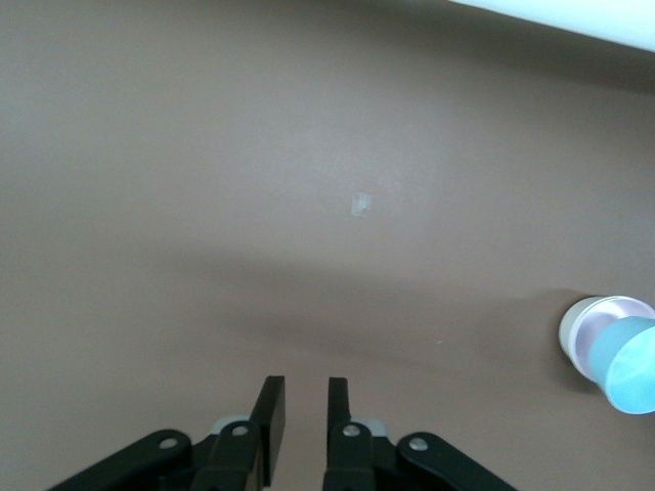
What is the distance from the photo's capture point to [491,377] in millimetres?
560

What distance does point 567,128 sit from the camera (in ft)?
1.731

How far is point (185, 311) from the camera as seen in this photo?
0.543 metres

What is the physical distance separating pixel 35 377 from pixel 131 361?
137 millimetres

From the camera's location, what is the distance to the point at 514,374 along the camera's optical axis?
22.06 inches

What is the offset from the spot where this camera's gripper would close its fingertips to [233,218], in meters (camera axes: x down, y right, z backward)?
(-0.105, -0.120, -0.368)

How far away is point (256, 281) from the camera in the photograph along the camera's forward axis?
0.541 m

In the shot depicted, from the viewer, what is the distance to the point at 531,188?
53.5 cm

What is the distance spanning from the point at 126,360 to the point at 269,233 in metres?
0.268

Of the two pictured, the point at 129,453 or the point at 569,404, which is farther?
the point at 569,404

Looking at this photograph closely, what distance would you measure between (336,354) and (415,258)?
0.172m

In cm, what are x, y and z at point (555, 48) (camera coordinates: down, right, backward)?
(-26.5, 29.5, -51.7)

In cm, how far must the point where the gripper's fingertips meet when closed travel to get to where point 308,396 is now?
41.9

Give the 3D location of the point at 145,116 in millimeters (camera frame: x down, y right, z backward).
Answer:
(-176, -243, -518)

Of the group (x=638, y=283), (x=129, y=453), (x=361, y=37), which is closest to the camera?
(x=129, y=453)

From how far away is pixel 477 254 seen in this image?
1.781ft

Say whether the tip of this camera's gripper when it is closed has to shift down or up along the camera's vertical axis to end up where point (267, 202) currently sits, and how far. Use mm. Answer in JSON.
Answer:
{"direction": "up", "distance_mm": 126}

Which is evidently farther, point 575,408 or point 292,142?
point 575,408

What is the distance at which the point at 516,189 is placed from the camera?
535 mm

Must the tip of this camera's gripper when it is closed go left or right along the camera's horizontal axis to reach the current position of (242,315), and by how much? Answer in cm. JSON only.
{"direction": "left", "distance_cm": 11.1}

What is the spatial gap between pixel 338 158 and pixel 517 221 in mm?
259

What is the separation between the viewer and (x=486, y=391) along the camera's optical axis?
562 millimetres

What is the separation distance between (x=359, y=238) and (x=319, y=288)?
0.087 meters

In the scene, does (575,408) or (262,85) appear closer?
(262,85)

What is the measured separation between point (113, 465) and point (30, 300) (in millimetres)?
565

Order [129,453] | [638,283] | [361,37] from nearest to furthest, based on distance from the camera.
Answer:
[129,453], [361,37], [638,283]

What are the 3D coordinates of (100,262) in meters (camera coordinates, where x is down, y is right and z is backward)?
(0.017, -0.312, -0.535)
